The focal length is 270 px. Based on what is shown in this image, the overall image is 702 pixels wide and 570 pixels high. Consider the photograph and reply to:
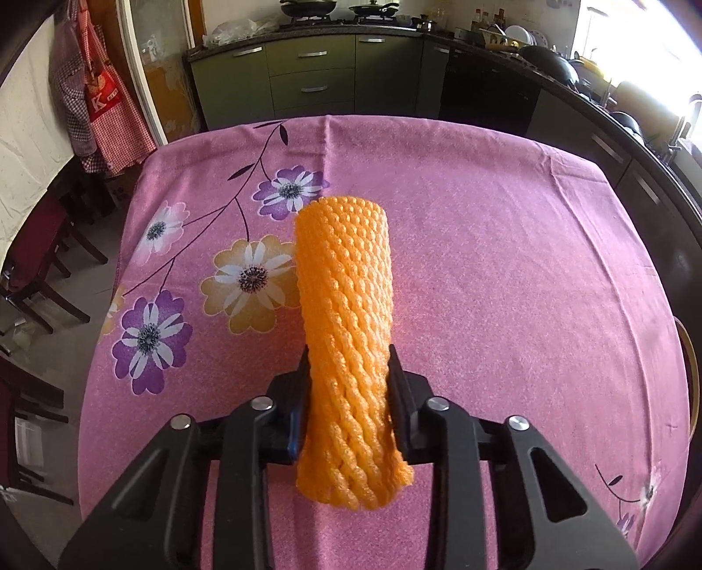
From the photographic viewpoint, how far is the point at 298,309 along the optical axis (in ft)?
0.499

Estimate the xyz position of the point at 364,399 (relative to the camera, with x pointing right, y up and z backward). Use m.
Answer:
(0.005, -0.038, -0.086)

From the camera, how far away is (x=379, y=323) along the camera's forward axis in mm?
104

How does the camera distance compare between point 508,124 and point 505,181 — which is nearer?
point 505,181

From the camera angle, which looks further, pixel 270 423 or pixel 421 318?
pixel 421 318

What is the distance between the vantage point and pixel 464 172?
0.736 feet

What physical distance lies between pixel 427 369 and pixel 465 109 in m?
1.296

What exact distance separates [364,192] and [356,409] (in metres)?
0.168

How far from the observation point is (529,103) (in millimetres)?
615

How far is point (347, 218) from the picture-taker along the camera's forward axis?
0.124 meters

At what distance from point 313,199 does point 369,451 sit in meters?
0.178

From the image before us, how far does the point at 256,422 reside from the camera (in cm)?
6.8

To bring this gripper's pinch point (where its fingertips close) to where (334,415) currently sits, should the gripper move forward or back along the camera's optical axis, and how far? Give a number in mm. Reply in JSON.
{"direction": "back", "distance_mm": 49}

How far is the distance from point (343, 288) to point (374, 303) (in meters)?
0.014

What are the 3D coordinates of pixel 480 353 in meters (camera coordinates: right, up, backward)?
(0.075, -0.037, -0.137)

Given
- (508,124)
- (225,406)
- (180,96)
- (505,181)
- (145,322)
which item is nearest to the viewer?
(225,406)

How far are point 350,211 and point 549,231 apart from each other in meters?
0.191

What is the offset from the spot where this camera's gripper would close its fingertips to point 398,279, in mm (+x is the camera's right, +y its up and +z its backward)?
(31, 40, -32)

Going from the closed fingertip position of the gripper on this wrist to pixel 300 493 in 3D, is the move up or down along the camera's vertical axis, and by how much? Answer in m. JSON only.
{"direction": "down", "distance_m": 0.063}

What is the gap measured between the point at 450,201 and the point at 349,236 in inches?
5.00

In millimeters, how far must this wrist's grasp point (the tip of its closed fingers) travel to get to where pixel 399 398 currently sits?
52

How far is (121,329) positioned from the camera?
142mm

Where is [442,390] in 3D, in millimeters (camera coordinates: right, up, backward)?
(48, -53, -126)

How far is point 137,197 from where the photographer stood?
0.216 metres

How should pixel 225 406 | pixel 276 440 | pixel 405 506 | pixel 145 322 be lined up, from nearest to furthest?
1. pixel 276 440
2. pixel 405 506
3. pixel 225 406
4. pixel 145 322

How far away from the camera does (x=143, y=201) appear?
8.51 inches
